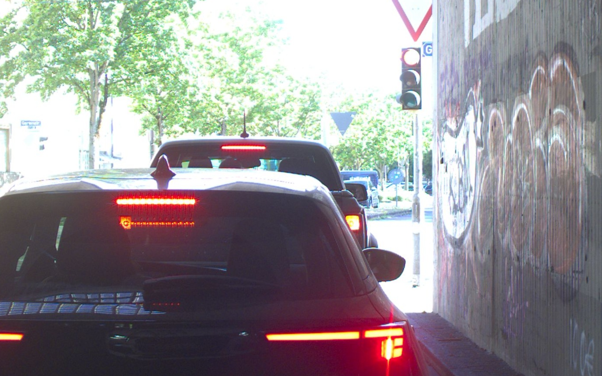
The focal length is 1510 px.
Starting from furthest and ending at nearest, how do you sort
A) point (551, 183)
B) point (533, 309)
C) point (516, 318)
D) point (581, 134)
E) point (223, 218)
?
point (516, 318) → point (533, 309) → point (551, 183) → point (581, 134) → point (223, 218)

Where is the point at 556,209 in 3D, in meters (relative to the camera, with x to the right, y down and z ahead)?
(1.68, 0.14, 9.86)

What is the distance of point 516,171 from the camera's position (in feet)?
37.7

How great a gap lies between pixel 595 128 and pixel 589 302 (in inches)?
40.5

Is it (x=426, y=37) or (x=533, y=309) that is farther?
(x=426, y=37)

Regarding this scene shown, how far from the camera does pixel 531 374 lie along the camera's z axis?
1076 centimetres

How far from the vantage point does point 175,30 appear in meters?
56.3

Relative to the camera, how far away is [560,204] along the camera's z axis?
975cm

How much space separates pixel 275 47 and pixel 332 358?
2841 inches

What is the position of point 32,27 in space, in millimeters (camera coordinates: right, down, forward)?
(-10085, -5985, 56494)

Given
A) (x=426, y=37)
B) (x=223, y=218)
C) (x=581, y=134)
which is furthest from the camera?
(x=426, y=37)

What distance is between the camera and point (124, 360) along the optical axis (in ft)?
14.0

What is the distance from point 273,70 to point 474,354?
219 ft

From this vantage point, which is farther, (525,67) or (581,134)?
(525,67)

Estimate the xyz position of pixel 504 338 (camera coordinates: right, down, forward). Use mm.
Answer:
(1628, 1196, 12025)

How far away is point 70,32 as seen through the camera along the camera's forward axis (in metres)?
59.8

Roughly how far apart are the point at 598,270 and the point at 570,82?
1.31 meters

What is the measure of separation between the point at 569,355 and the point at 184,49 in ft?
155

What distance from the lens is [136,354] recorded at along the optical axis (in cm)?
420

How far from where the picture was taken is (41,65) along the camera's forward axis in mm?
56962

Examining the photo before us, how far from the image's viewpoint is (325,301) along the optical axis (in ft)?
14.7

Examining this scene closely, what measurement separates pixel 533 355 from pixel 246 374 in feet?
21.4

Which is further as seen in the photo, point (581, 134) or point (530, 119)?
point (530, 119)
